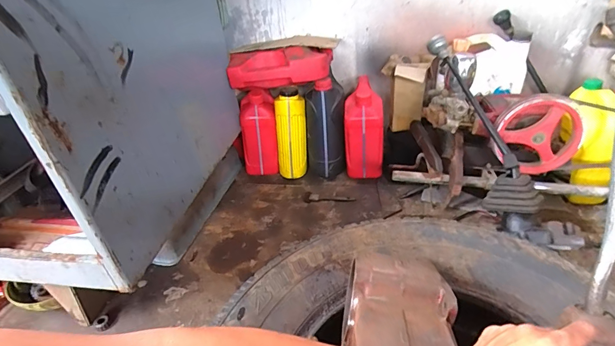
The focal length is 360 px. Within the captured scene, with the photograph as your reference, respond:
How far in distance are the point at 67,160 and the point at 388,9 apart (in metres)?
0.901

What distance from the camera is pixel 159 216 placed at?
715 mm

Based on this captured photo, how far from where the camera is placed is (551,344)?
11.84 inches

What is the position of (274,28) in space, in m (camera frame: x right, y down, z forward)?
(-0.104, -0.456, 1.141)

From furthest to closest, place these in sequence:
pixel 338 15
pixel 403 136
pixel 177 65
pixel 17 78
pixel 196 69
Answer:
pixel 403 136
pixel 338 15
pixel 196 69
pixel 177 65
pixel 17 78

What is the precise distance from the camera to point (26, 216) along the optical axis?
82.2 centimetres

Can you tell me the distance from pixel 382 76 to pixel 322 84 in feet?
0.730

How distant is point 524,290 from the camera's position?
1.916 feet

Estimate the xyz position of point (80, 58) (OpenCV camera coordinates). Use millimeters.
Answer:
(-347, -174, 552)

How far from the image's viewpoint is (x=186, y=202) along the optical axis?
2.714ft

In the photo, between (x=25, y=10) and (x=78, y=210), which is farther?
(x=78, y=210)

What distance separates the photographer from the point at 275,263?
66.9 cm

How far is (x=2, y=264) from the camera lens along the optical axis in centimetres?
66.3

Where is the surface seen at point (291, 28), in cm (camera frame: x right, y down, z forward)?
(-5.0, -44.6, 111.2)

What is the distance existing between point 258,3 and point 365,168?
62.0 cm

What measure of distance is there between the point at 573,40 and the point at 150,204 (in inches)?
45.94

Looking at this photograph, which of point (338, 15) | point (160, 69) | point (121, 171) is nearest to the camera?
point (121, 171)

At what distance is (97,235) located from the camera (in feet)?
1.888

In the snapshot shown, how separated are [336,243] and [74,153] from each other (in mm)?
454

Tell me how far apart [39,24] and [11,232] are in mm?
516

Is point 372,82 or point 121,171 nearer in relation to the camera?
point 121,171

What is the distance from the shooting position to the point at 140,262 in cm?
66.2

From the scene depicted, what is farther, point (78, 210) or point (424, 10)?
point (424, 10)
